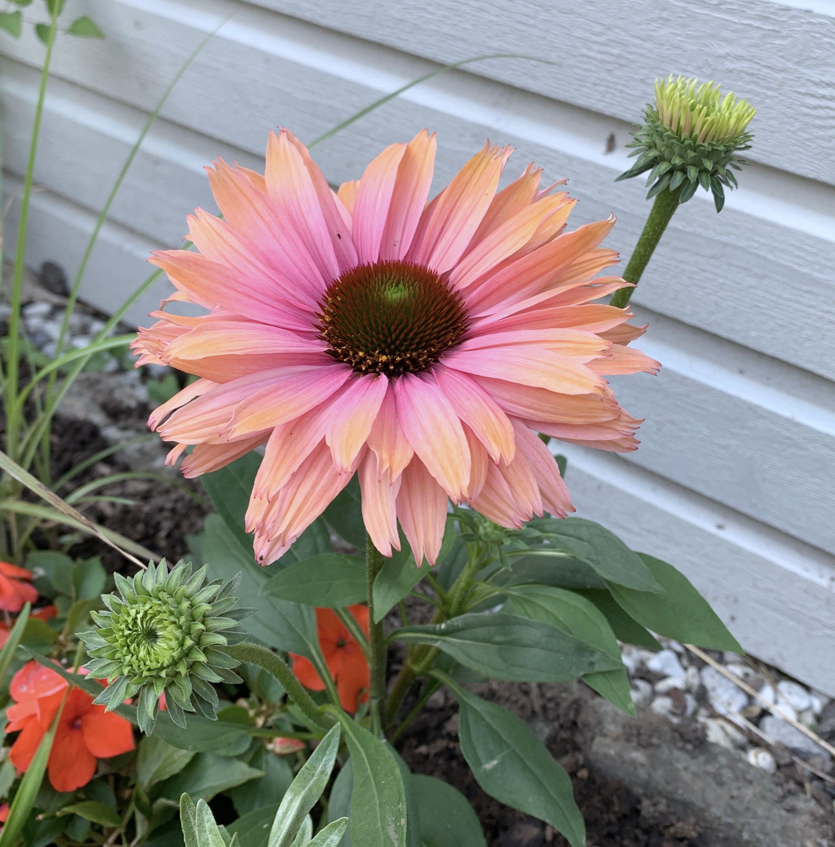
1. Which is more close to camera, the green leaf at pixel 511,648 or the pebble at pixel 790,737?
The green leaf
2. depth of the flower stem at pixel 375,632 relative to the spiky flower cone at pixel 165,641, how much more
5.3 centimetres
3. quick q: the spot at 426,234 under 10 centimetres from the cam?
No
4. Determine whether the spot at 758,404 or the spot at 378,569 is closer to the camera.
The spot at 378,569
